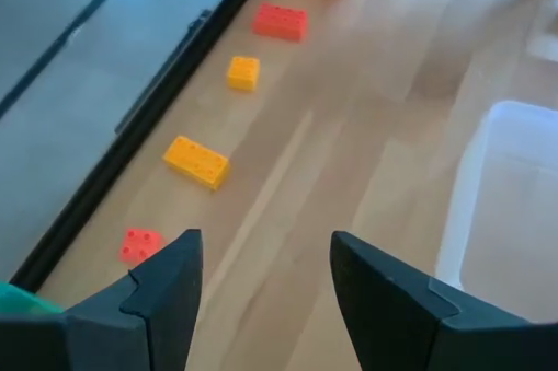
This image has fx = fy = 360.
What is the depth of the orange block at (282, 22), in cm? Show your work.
Physical size ≈ 6.7 cm
Edge pixels: (255, 17), (305, 27)
Apparent size = √((305 − 255)² + (27 − 17)²) = 51 px
Depth = focal length × physical size ÷ apparent size = 360 × 6.7 ÷ 51 = 47.3 cm
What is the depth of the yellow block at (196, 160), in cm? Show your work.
Physical size ≈ 3.4 cm
Edge pixels: (189, 175), (204, 147)
Apparent size = √((204 − 189)² + (175 − 147)²) = 32 px
Depth = focal length × physical size ÷ apparent size = 360 × 3.4 ÷ 32 = 38.2 cm
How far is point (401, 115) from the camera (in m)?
0.392
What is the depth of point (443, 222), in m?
0.336
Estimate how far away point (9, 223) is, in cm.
128.2
